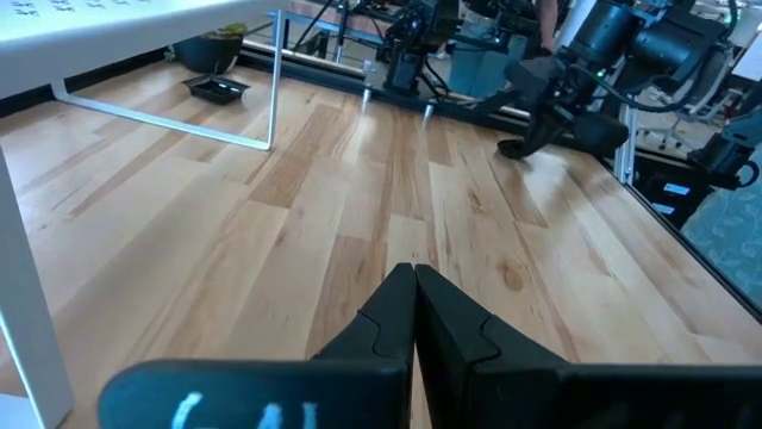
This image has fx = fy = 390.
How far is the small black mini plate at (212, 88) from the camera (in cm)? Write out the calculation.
True size ≈ 7.5 cm
Opposite edges: (188, 80), (240, 97)
Size in the image = √((240 − 188)² + (97 − 80)²) = 55 px
Distance = focal length × true size ÷ size in the image = 390 × 7.5 ÷ 55 = 53.2 cm
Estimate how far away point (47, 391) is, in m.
0.157
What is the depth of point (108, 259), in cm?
25.5
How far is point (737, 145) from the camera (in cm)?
69.6
